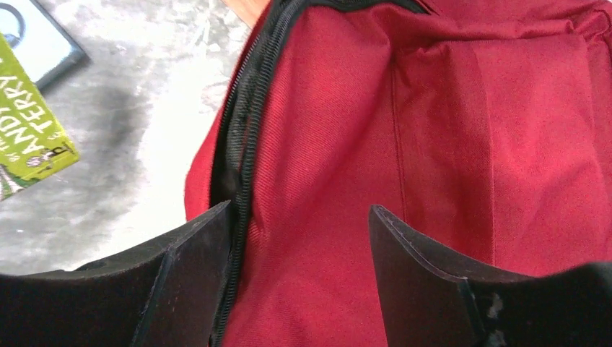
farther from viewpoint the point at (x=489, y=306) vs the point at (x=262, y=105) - The point at (x=262, y=105).
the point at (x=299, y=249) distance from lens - 9.3 in.
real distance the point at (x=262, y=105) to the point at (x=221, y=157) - 1.2 in.
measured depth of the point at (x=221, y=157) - 5.7 in.
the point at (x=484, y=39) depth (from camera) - 9.5 in.
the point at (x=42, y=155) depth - 7.1 in.
